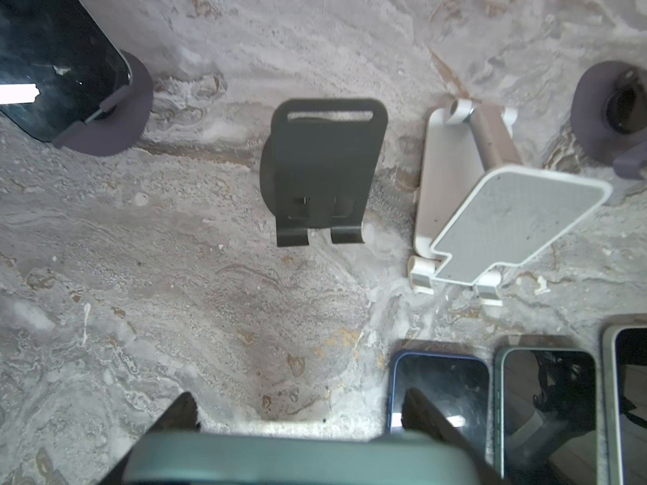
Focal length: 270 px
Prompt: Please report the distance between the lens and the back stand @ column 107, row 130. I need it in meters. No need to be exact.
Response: About 0.20 m from the camera.

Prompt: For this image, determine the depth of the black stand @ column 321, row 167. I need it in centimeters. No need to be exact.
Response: I'd estimate 15 cm.

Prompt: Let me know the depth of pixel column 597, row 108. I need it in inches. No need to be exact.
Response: I'd estimate 10 in.

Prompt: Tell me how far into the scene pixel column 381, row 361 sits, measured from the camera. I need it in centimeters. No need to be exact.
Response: 21 cm from the camera.

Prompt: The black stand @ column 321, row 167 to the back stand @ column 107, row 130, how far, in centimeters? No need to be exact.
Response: About 18 cm.

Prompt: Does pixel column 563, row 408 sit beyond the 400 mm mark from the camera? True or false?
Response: False.

